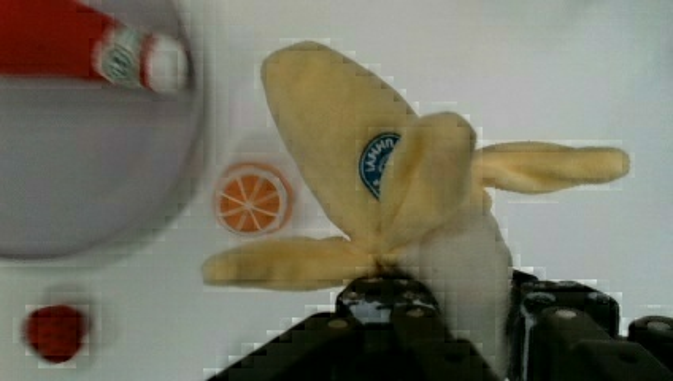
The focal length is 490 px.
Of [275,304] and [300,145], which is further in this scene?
[275,304]

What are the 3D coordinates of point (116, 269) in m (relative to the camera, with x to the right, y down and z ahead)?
(-0.170, 0.063, 0.367)

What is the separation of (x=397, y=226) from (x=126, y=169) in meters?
0.286

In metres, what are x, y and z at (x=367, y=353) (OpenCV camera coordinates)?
(0.005, 0.036, 0.106)

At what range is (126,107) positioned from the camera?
14.53 inches

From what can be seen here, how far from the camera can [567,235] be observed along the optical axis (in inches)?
14.02

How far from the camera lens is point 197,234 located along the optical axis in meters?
0.365

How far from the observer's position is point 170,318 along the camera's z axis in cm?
36.3

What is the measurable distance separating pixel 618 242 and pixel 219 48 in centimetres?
32.4

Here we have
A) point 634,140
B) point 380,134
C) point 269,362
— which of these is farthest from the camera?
point 634,140

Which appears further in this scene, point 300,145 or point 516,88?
point 516,88

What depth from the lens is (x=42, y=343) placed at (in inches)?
14.03

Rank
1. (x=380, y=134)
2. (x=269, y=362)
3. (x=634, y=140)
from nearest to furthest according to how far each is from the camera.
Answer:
(x=269, y=362)
(x=380, y=134)
(x=634, y=140)

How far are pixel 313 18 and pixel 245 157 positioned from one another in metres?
0.116

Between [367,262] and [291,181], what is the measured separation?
0.730ft

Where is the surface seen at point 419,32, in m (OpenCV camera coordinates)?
(0.056, -0.113, 0.364)

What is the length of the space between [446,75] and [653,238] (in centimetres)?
19.0

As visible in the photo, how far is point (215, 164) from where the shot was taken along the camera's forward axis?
0.367 m

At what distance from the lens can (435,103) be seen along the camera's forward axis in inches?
14.28

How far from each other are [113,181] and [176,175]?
0.048m

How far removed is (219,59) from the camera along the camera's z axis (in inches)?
14.42

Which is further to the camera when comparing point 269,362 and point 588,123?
point 588,123

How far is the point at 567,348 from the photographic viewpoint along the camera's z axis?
0.109 meters
